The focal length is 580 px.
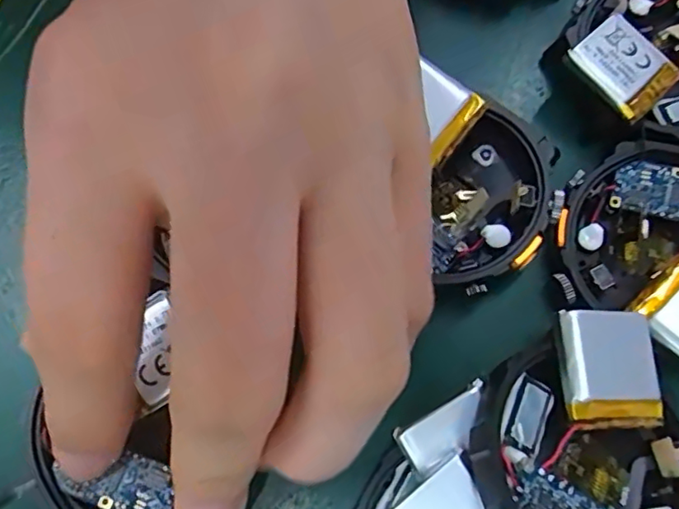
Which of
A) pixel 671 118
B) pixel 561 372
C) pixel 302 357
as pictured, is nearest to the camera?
pixel 302 357

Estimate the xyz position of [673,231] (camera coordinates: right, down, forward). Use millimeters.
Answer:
(80, -5, 133)

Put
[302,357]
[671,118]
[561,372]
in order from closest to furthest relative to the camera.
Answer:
1. [302,357]
2. [561,372]
3. [671,118]

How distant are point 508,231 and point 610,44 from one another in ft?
0.169

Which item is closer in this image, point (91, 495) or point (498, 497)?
point (498, 497)

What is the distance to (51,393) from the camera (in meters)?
0.105

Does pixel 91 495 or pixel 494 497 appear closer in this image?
pixel 494 497

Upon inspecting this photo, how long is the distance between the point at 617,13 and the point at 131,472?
0.156m

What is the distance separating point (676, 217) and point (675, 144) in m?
0.017

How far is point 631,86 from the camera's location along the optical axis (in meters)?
0.131

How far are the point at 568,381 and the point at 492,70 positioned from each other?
3.43 inches

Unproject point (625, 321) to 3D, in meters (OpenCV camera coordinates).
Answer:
(0.060, 0.014, 0.117)

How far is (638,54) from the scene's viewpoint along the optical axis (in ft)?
0.435

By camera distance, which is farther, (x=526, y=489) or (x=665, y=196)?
(x=665, y=196)

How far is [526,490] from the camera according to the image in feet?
0.338

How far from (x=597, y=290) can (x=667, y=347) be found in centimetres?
1.8

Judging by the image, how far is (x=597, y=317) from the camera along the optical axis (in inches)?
4.59

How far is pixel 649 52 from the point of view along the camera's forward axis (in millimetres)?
135

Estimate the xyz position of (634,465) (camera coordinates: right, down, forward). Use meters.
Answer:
(0.060, 0.043, 0.115)

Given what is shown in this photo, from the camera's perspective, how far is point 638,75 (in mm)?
132

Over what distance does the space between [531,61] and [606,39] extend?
21 millimetres

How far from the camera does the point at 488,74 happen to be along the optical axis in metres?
0.155

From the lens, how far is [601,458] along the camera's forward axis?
0.382ft
